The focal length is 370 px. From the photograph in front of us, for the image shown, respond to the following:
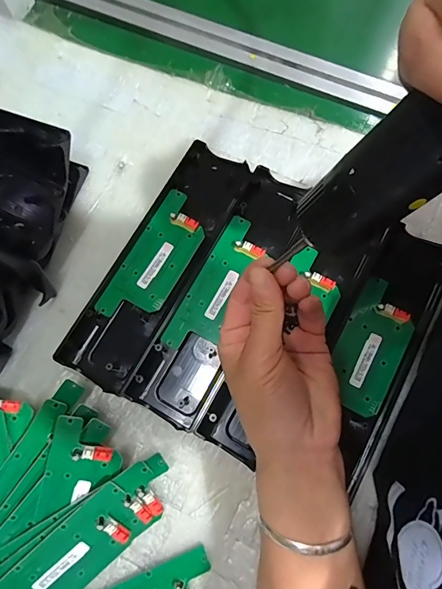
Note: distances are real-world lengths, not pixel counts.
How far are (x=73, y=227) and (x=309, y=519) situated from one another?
1.052 feet

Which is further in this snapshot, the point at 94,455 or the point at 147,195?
the point at 147,195

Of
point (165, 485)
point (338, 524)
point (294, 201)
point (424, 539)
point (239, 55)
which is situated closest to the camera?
point (424, 539)

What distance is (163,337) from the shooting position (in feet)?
1.070

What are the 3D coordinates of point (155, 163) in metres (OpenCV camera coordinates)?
(-0.068, -0.137, 0.383)

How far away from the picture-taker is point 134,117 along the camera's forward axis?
395mm

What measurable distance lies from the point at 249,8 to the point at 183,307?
37.1 centimetres

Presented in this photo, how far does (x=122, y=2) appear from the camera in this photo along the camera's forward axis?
17.46 inches

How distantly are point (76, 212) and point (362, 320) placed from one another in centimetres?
29.6

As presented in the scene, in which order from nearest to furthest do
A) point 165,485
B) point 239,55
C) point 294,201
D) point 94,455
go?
point 94,455 → point 165,485 → point 294,201 → point 239,55

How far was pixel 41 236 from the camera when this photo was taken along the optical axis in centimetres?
32.2

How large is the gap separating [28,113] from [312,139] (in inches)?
12.28

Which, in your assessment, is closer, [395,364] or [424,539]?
[424,539]

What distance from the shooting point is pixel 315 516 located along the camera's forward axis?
0.676 ft

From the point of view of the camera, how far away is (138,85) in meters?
0.405

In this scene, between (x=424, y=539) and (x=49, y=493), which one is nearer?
(x=424, y=539)

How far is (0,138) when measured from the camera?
354mm

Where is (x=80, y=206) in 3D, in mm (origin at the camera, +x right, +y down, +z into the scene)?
(-143, -90, 372)

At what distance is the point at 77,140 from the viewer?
1.283 ft

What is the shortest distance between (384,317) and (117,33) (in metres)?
0.441

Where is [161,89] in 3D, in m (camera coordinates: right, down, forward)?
(-0.066, -0.228, 0.405)

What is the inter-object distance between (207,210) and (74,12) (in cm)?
32.0

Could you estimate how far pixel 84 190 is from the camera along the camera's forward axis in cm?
37.6
